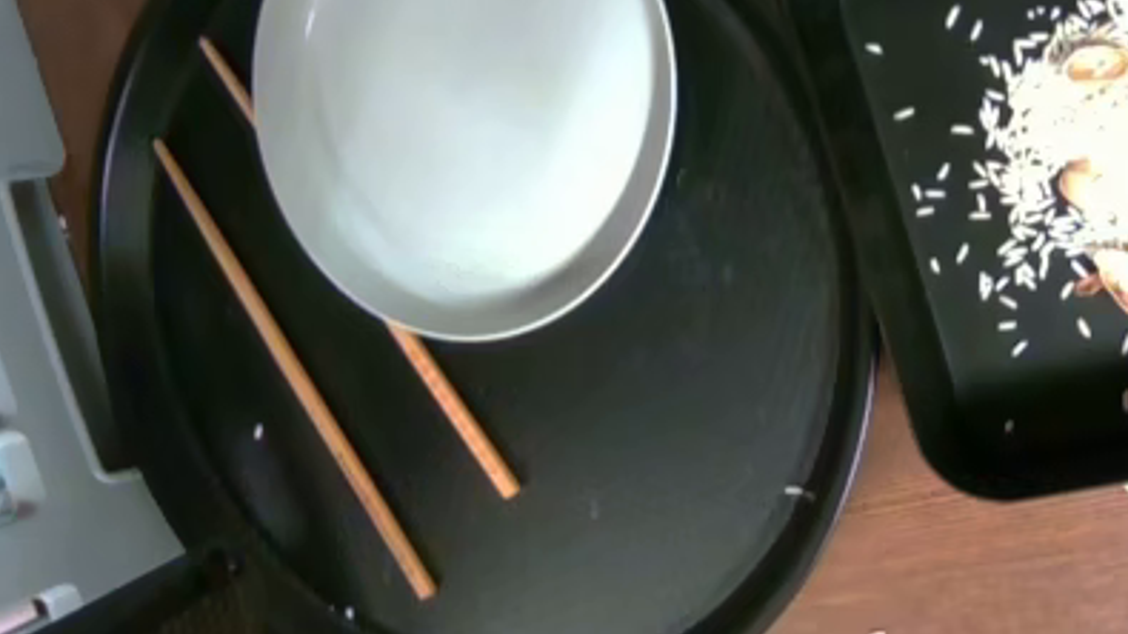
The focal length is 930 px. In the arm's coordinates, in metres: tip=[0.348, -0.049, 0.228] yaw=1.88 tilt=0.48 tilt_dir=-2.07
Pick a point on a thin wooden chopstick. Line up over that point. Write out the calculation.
Thin wooden chopstick: at (298, 381)
Going straight down, the gripper lands at: (931, 299)
Error right in the picture ~ -0.273 m
Error up in the picture ~ -0.052 m
Picture right, in the arm's axes = (cos(yaw), sin(yaw)) = (cos(1.88), sin(1.88)) = (-0.304, 0.953)
Picture up, in the arm's axes = (-sin(yaw), cos(yaw)) = (-0.953, -0.304)
Move = error right * picture right + error up * picture up = -0.273 * (-0.304, 0.953) + (-0.052) * (-0.953, -0.304) = (0.133, -0.244) m
New position = tip + move = (0.348, -0.049) + (0.133, -0.244) = (0.481, -0.293) m
Distance to move = sqrt(0.133**2 + (-0.244)**2) = 0.278 m
Lined up before moving (within 0.02 m)? 0.278 >= 0.02, so no
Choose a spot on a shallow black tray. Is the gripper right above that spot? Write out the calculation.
Shallow black tray: at (675, 404)
Going straight down, the gripper lands at: (931, 299)
Error right in the picture ~ -0.093 m
Error up in the picture ~ -0.046 m
Picture right, in the arm's axes = (cos(yaw), sin(yaw)) = (cos(1.88), sin(1.88)) = (-0.304, 0.953)
Picture up, in the arm's axes = (-sin(yaw), cos(yaw)) = (-0.953, -0.304)
Move = error right * picture right + error up * picture up = -0.093 * (-0.304, 0.953) + (-0.046) * (-0.953, -0.304) = (0.072, -0.075) m
New position = tip + move = (0.348, -0.049) + (0.072, -0.075) = (0.420, -0.124) m
Distance to move = sqrt(0.072**2 + (-0.075)**2) = 0.104 m
Lined up (within 0.02 m)? 0.104 >= 0.02, so no
